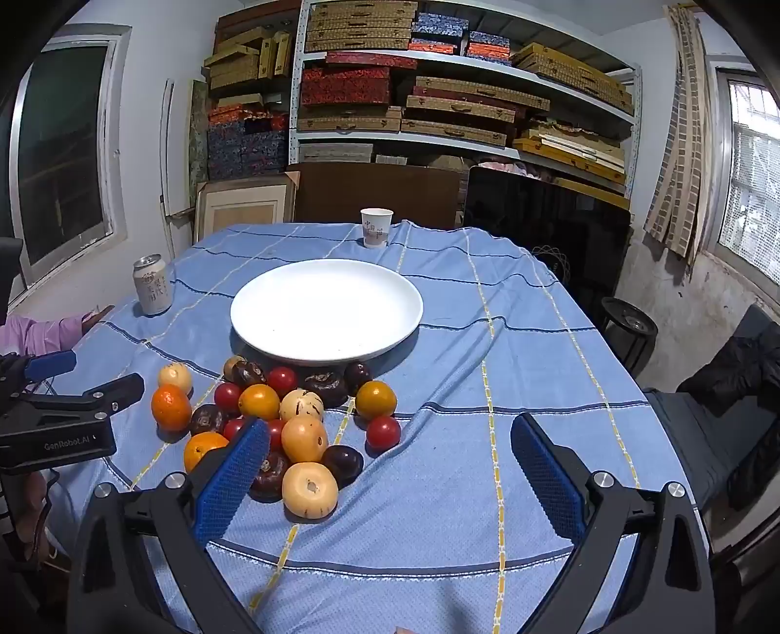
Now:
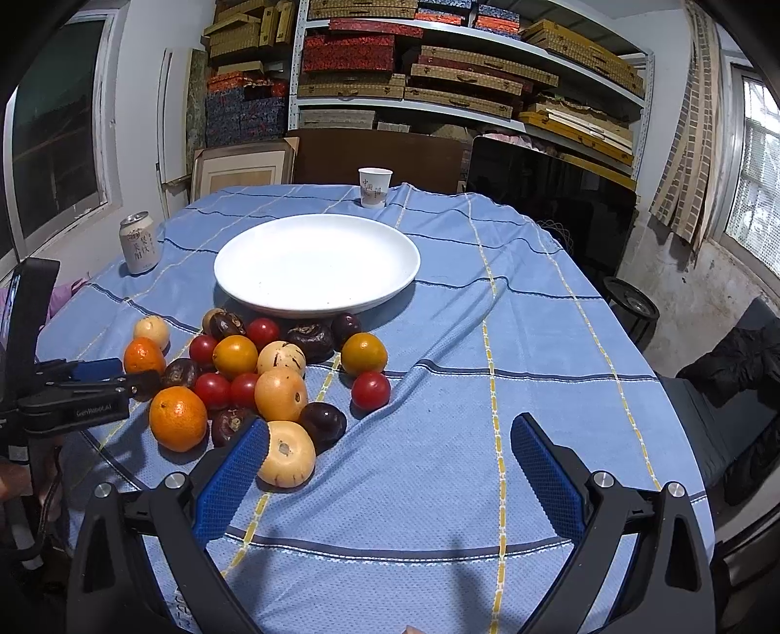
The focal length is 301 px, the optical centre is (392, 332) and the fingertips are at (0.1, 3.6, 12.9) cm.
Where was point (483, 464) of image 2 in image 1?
[483, 492]
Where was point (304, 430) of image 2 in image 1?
[328, 470]
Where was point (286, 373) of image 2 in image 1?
[309, 421]
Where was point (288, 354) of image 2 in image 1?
[309, 402]
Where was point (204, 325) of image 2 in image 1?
[226, 372]
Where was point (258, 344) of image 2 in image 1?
[279, 391]
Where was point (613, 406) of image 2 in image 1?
[604, 433]
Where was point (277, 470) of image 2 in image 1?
[306, 504]
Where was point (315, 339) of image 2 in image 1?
[330, 386]
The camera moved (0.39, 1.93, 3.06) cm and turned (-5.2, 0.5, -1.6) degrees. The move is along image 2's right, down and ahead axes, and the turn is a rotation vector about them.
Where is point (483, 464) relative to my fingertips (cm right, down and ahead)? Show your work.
Same point in image 1: (483, 492)
Lens distortion: too large to triangulate
Estimated depth ≈ 19.6 cm
Right of the camera ≈ 6.6 cm
Down from the camera ≈ 9.5 cm
From the fingertips = (right, down, depth) − fingertips = (6.6, 9.5, 19.6) − (0.1, 3.6, 12.9) = (6.5, 5.9, 6.7) cm
Would the fingertips close on that exact spot? no
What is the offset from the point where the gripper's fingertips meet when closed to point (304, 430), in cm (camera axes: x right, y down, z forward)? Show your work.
Same point in image 1: (328, 470)
Lens distortion: too large to triangulate
Estimated depth ≈ 17.9 cm
Right of the camera ≈ -5.6 cm
Down from the camera ≈ 6.3 cm
From the fingertips = (right, down, depth) − fingertips = (-5.6, 6.3, 17.9) − (0.1, 3.6, 12.9) = (-5.7, 2.7, 5.0) cm
Would the fingertips close on that exact spot? no
